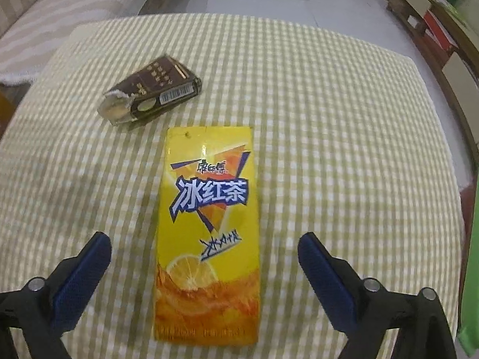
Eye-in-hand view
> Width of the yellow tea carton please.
54mm
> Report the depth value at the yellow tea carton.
119mm
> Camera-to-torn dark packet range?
184mm
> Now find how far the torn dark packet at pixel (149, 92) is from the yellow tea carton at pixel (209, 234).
127mm
